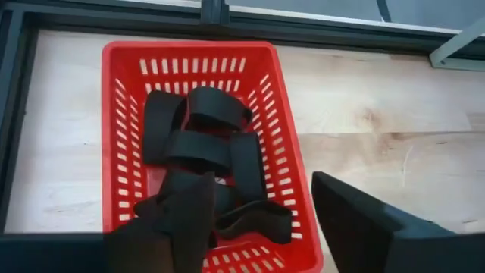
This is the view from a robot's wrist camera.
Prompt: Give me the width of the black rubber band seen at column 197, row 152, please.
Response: 2.8cm

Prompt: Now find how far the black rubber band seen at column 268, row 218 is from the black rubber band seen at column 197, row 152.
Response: 6.4cm

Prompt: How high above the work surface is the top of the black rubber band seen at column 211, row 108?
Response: 5.0cm

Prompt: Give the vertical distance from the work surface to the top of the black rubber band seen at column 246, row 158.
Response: 3.6cm

